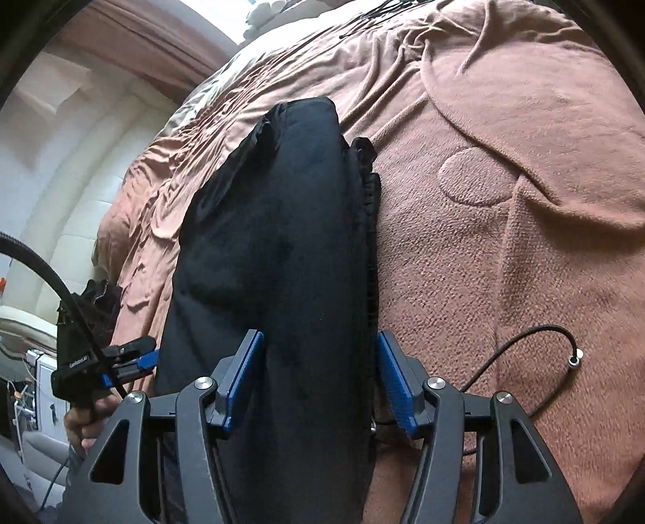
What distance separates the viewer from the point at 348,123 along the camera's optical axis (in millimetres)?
224

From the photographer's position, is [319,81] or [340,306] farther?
[319,81]

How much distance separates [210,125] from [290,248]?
2.703ft

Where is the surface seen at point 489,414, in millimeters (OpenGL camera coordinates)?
(55, -46, -61)

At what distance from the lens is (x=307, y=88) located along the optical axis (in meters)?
0.33

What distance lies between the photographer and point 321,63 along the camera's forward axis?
1.066ft

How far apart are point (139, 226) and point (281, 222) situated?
0.73 meters

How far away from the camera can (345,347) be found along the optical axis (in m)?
0.11

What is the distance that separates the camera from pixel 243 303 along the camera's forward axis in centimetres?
15.2

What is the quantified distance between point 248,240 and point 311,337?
0.282 ft

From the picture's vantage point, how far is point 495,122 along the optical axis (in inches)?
4.69

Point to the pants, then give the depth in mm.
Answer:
(282, 242), 150 mm

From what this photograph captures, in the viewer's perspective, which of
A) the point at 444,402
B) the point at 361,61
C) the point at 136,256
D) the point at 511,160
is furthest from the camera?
the point at 136,256

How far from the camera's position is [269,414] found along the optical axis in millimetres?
114

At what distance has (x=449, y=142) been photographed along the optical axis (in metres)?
0.14

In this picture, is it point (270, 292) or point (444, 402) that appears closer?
point (444, 402)

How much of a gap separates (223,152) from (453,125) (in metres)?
0.42

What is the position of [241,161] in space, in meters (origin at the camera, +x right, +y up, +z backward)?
(-0.068, 0.096, -0.193)

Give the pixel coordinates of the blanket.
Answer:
[504,242]

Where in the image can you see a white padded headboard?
(61, 181)
